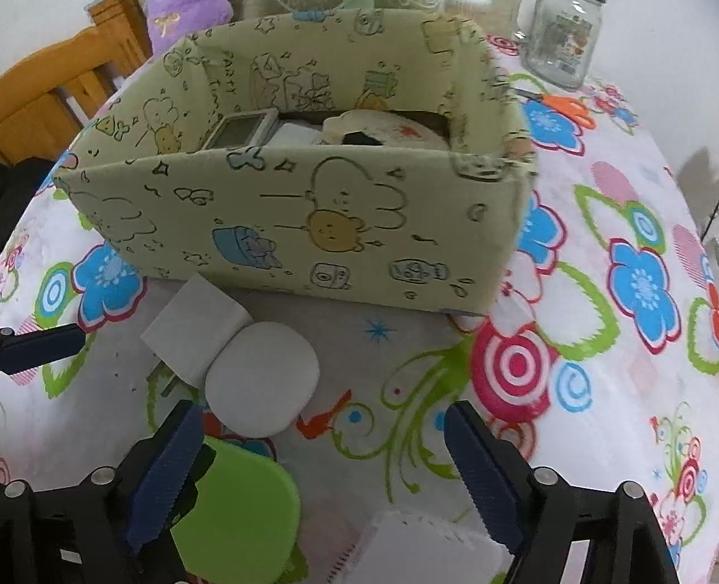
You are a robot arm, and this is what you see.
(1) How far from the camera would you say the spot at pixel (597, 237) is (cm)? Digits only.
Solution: 19.9
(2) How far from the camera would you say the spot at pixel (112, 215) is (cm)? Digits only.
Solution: 12.4
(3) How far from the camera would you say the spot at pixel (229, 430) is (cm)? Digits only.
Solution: 15.0
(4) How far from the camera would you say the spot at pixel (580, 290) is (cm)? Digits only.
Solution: 18.1
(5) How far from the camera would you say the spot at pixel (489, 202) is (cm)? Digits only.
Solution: 9.4
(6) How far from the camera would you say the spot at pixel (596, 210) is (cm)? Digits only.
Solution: 21.1
